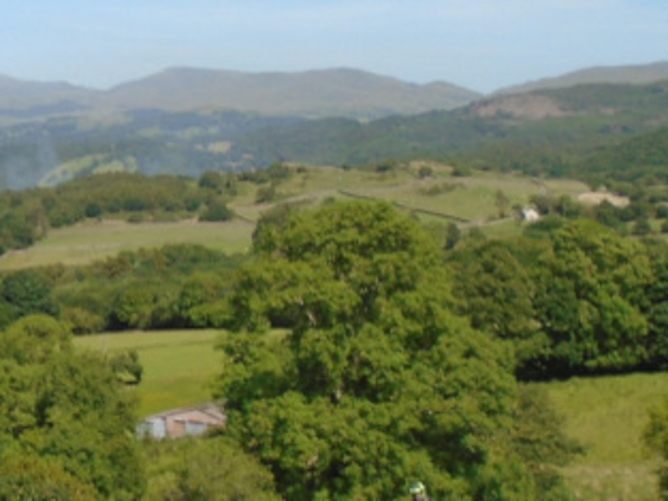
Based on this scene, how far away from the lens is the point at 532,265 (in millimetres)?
71994

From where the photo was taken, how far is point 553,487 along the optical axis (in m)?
29.4

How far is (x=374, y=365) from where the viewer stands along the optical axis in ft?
82.1

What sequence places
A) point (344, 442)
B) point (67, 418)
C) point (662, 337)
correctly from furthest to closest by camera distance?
point (662, 337), point (67, 418), point (344, 442)

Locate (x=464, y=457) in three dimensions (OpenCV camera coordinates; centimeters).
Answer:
(315, 501, 2579)

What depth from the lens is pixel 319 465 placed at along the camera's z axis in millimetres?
24818

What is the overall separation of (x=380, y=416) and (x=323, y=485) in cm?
264

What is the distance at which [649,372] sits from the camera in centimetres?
6266

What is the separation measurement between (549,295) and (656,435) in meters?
29.6

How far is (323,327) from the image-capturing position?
2648 centimetres

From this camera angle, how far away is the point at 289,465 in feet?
81.1

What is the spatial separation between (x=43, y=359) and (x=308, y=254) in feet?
79.6

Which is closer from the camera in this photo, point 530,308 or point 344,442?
point 344,442

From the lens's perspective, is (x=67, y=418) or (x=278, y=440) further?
(x=67, y=418)

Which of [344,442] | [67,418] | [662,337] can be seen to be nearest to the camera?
[344,442]

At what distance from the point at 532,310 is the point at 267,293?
4008 cm

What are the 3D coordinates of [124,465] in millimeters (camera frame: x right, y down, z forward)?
(-7030, 7261, 36209)

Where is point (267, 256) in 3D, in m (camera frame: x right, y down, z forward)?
(-1.70, 0.17, 27.73)

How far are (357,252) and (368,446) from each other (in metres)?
5.32

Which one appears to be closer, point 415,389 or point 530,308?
point 415,389

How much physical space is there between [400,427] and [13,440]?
56.9 feet

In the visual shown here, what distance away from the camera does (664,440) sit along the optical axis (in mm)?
33387

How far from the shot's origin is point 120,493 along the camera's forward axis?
116 ft
